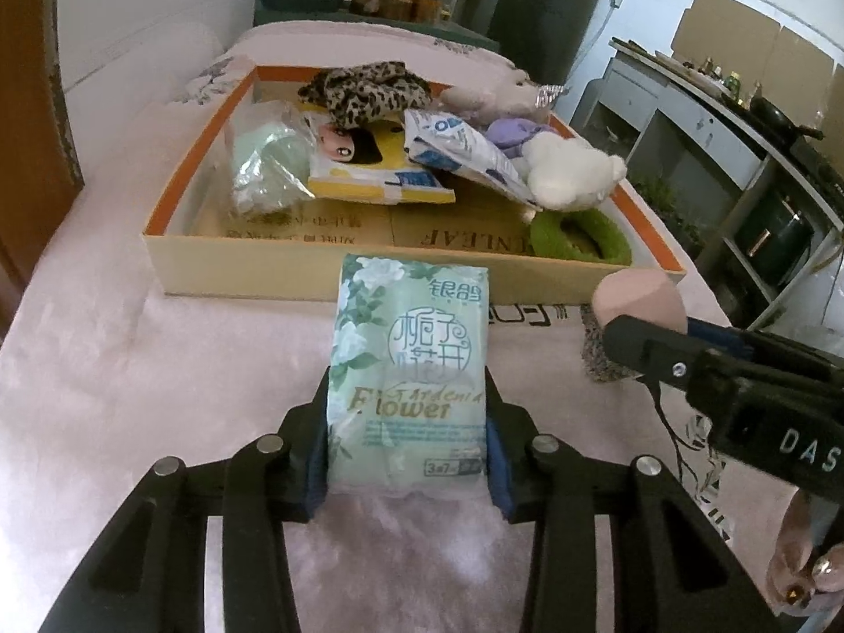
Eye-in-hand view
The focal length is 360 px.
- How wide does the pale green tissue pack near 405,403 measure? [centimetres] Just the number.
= 4.3
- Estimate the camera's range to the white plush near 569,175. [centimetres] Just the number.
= 17.2
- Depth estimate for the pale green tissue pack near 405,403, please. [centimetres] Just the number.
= 9.0
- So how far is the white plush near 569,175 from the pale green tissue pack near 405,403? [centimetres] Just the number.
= 15.0
